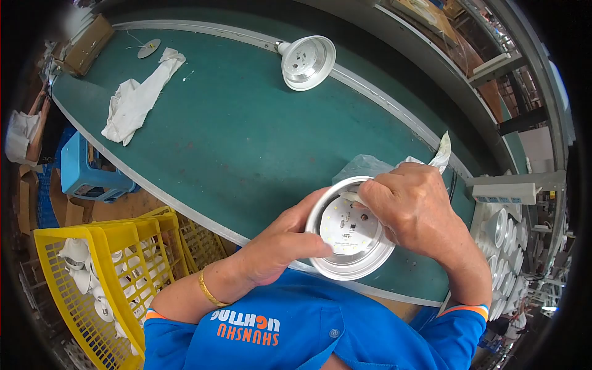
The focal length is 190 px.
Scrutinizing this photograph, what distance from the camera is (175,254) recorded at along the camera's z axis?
1.870 ft

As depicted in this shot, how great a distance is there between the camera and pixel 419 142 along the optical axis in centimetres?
37.2

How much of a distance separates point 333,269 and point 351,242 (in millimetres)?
42

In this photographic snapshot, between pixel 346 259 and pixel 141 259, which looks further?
pixel 141 259

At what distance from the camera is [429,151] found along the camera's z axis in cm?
37.5

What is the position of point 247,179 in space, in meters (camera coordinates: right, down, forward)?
(-0.078, -0.015, 0.323)

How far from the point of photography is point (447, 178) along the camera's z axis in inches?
15.06

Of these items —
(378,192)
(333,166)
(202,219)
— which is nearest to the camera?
(378,192)

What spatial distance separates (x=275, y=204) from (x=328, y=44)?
315mm

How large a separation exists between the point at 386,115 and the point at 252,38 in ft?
1.15

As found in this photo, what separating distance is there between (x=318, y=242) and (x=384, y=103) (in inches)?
14.26

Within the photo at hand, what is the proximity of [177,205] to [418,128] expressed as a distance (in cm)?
55.3

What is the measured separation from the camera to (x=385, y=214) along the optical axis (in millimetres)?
142

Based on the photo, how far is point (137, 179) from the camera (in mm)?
292

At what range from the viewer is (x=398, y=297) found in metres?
0.35

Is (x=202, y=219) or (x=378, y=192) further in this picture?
(x=202, y=219)

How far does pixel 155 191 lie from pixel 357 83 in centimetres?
47.3

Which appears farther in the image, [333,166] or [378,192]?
[333,166]

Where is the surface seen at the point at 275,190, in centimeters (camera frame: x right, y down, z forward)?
(-2.9, 0.4, 32.7)

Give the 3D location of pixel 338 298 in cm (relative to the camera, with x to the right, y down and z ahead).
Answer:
(6.4, 15.4, 22.7)

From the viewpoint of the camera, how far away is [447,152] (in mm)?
372

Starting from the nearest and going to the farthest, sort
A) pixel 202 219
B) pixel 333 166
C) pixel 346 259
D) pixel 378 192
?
1. pixel 378 192
2. pixel 346 259
3. pixel 202 219
4. pixel 333 166

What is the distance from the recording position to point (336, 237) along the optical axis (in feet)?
0.72
